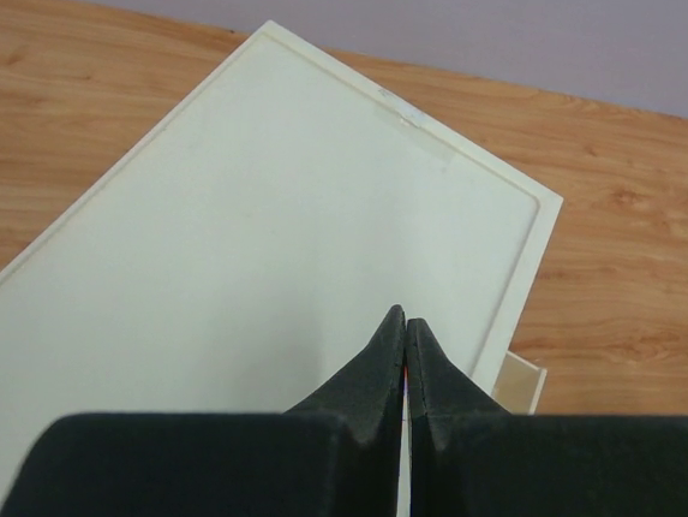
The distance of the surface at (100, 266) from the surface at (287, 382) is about 7.9 cm.
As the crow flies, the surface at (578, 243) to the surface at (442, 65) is 26.2 cm.
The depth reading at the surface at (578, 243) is 54.1 cm.
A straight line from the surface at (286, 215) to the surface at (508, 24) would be 46.0 cm long.
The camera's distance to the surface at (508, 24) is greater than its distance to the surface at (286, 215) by 33.4 cm.
